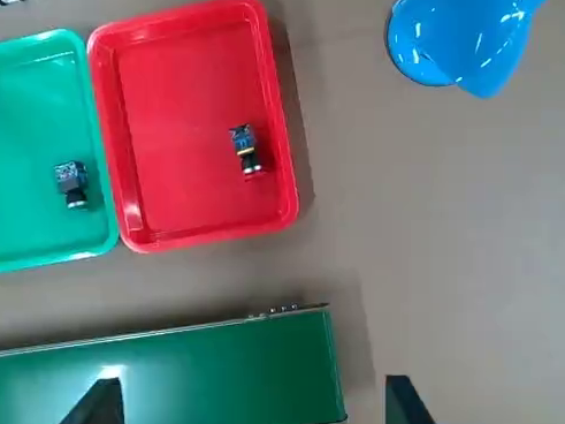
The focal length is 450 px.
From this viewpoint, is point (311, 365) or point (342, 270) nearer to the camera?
point (311, 365)

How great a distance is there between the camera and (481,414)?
63.4 cm

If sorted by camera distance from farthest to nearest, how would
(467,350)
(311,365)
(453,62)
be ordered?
(467,350) > (311,365) > (453,62)

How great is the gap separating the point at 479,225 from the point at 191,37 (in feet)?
1.620

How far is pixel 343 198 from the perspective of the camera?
644 mm

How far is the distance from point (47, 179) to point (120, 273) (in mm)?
184

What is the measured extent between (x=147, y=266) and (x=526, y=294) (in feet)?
1.815

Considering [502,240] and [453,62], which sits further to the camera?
[502,240]

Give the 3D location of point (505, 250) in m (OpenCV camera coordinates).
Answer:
(0.315, 0.055, 0.624)

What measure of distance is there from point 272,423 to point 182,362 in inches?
5.85

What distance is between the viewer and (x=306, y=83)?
0.644 meters

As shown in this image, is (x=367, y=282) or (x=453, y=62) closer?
(x=453, y=62)

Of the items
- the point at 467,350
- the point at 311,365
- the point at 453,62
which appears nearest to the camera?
the point at 453,62

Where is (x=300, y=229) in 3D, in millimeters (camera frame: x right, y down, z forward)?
(27, 26, 652)

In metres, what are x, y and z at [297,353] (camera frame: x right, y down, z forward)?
(0.020, 0.189, 0.592)

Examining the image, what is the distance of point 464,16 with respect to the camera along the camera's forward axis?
12.98 inches

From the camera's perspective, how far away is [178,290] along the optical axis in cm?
67.3

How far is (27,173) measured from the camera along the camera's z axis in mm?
688

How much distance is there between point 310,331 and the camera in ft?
1.932

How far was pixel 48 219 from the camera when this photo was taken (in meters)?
0.687

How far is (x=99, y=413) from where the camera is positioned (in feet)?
0.399

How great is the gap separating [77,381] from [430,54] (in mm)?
616

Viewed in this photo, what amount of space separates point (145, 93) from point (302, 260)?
0.339m
